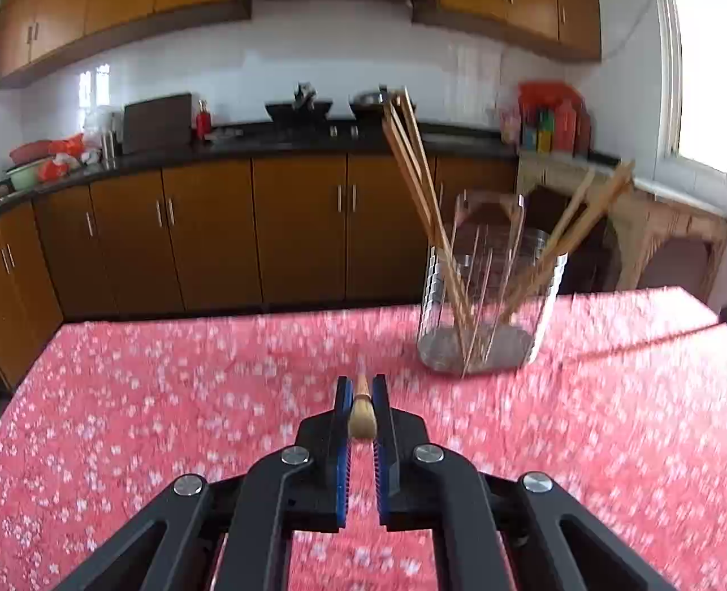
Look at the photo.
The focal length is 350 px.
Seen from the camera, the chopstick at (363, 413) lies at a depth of 11.5 centimetres.
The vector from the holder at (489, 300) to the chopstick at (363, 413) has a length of 25.8 centimetres.
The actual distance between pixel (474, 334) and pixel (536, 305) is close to 8.1 centimetres.
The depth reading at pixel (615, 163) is 150.8 centimetres.
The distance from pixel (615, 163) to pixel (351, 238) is 157.8 centimetres.
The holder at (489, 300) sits 33.7 centimetres from the camera.
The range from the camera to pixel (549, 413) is 29.2 centimetres.
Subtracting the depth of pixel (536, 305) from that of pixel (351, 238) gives 113.2 centimetres.
